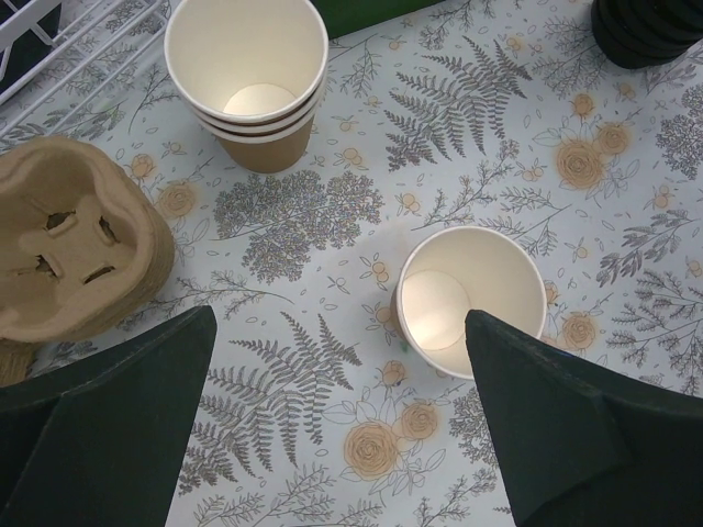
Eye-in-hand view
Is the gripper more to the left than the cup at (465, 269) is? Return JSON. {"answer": true}
